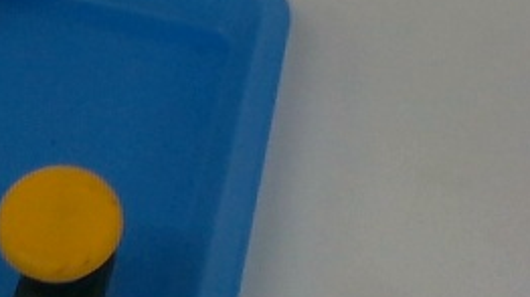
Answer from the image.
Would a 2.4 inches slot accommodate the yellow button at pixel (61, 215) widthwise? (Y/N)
Y

